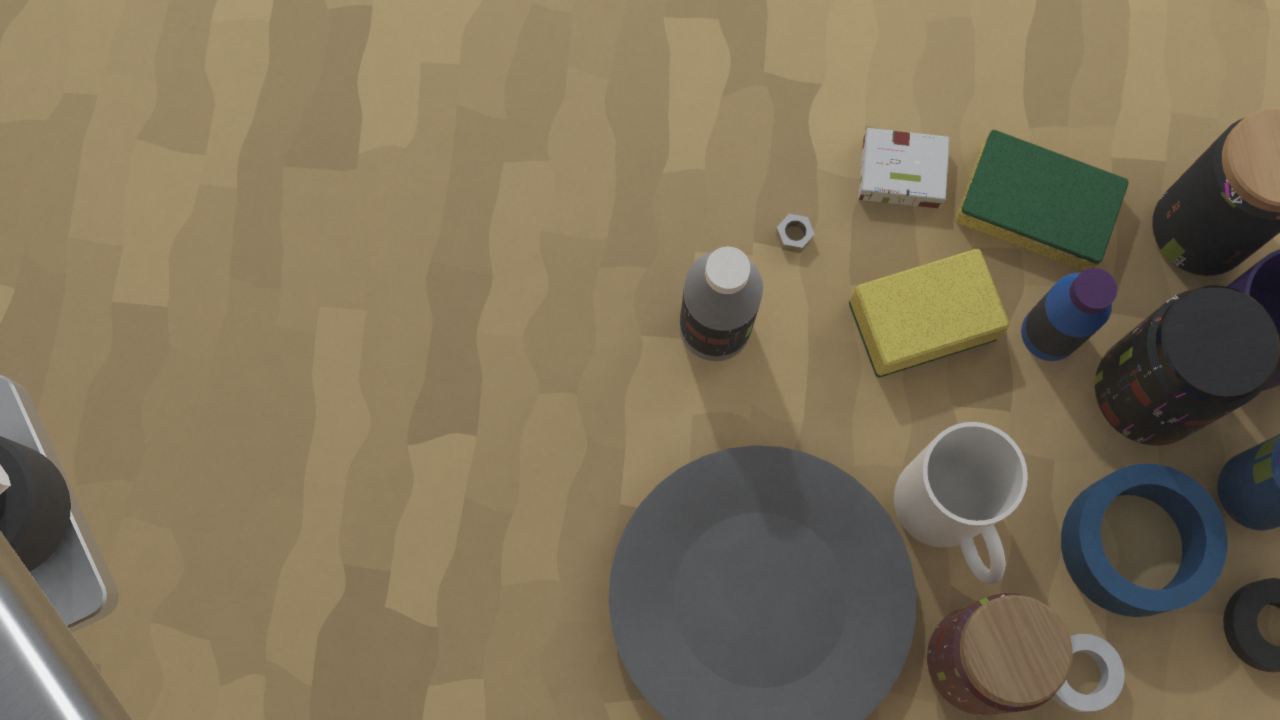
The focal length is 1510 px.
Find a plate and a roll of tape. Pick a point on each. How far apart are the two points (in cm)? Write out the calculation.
Plate: at (762, 591), depth ~ 111.2 cm
Roll of tape: at (1189, 521), depth ~ 110.7 cm
Offset in the image plane ~ 31.7 cm
Depth offset = 111.2 - 110.7 = 0.5 cm
Straight-line distance = sqrt(offset in the image plane**2 + depth offset**2) = sqrt(31.7**2 + 0.5**2) = 31.7 cm
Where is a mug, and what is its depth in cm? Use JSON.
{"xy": [966, 488], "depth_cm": 113.4}
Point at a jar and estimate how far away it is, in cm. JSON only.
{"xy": [1000, 655], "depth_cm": 99.3}
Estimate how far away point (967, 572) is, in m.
1.122
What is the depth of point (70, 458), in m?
1.135
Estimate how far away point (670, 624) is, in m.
1.104
